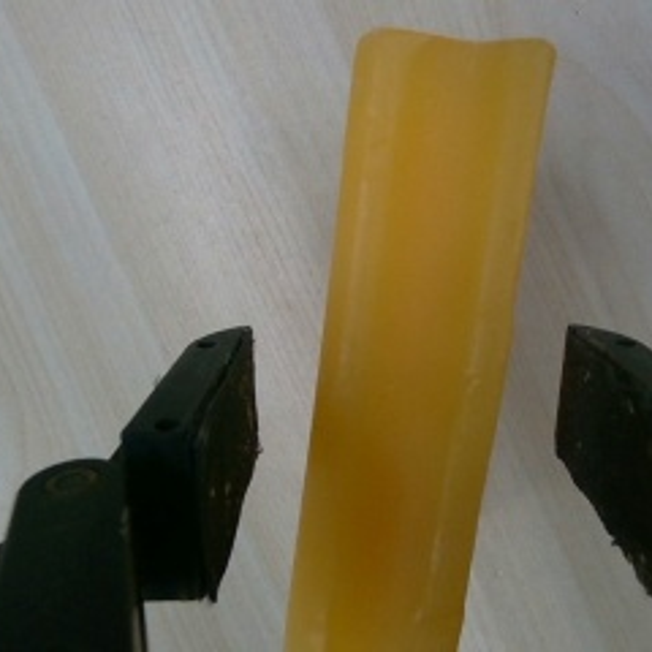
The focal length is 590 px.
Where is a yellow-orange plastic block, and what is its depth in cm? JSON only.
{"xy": [446, 101], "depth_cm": 10.4}
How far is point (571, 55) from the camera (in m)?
0.15
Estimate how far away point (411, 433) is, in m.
0.11
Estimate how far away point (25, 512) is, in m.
0.06
